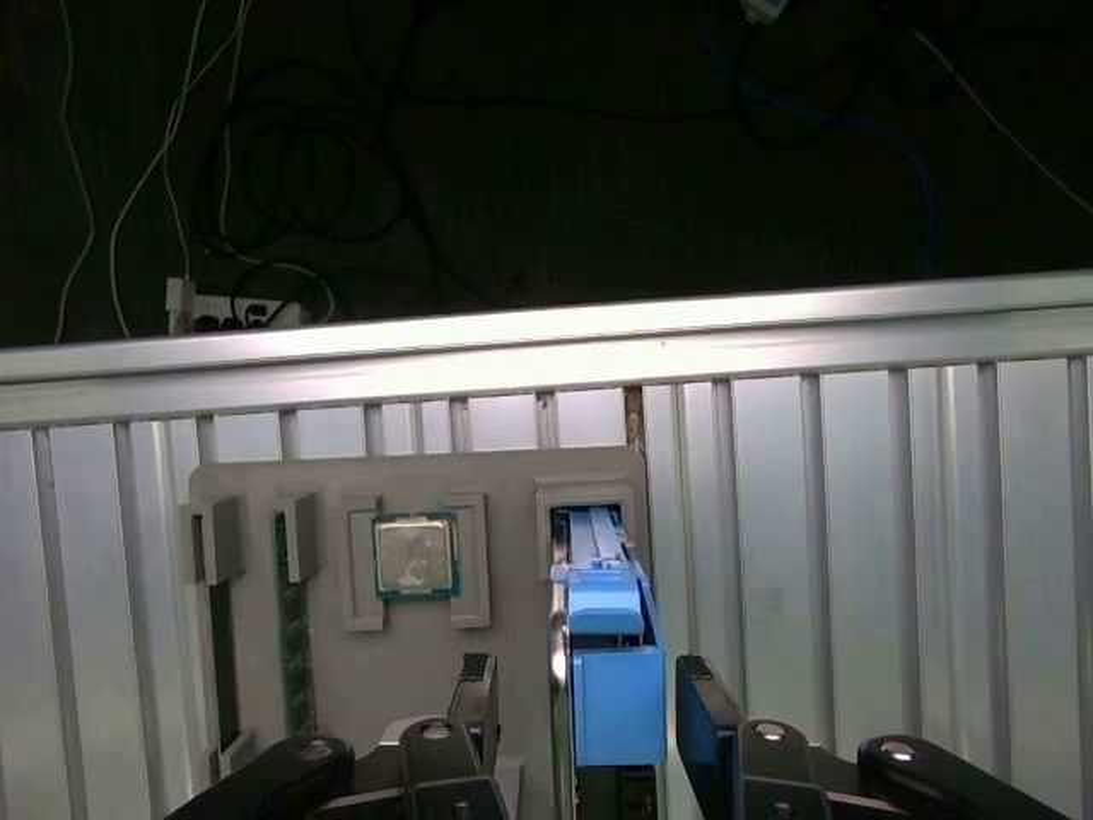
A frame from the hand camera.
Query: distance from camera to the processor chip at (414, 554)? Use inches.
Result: Depth: 11.5in.
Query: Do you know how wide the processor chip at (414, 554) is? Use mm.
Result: roughly 37mm
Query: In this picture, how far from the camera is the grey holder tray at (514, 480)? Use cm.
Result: I'd say 30.3cm.
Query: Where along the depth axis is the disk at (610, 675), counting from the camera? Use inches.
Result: Roughly 5.9in.
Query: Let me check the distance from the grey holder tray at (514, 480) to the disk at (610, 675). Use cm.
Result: Estimated: 15.7cm.
